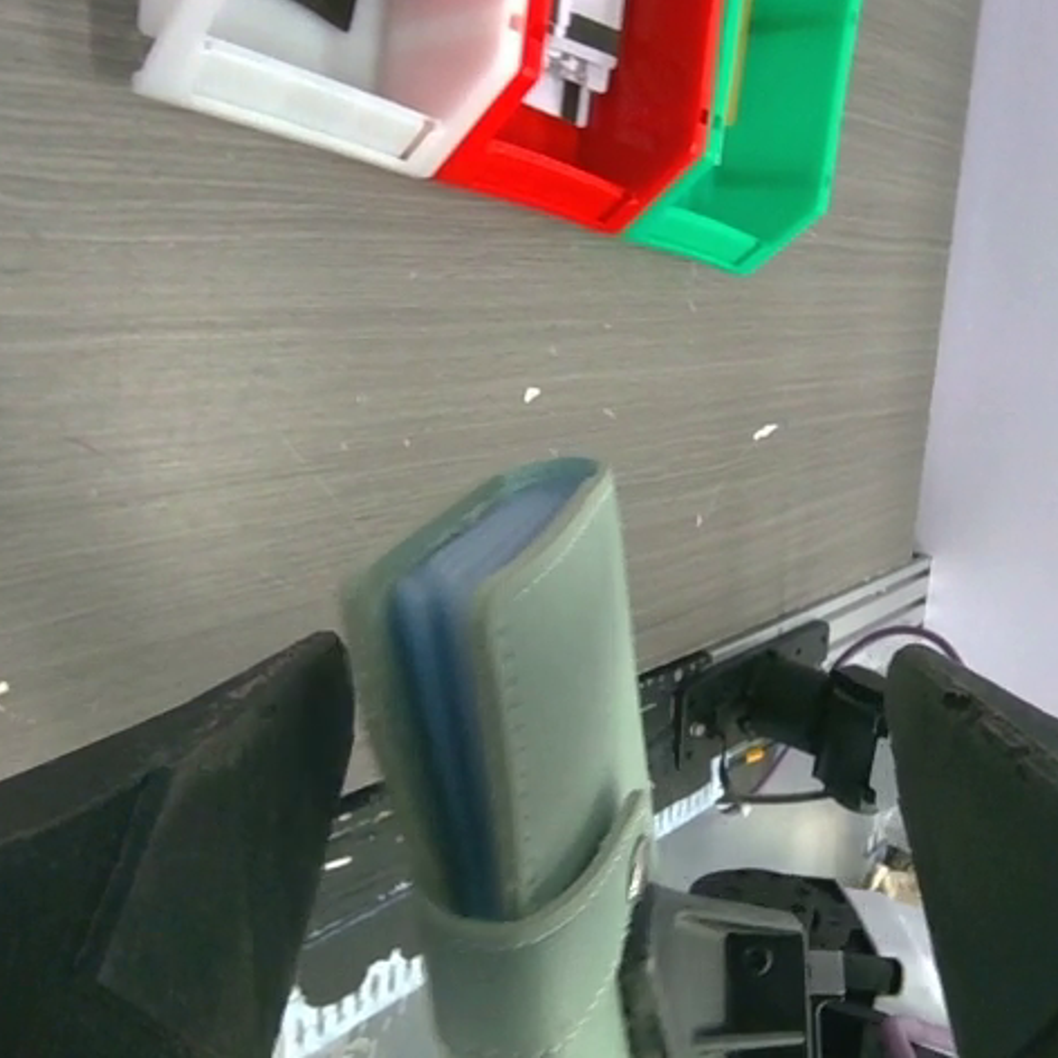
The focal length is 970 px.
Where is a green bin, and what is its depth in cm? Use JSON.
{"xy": [745, 200], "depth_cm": 57.8}
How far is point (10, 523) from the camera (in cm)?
34.1
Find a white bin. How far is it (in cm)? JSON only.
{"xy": [442, 43], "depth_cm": 38.3}
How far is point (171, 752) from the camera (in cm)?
9.2
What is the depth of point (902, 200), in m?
0.785
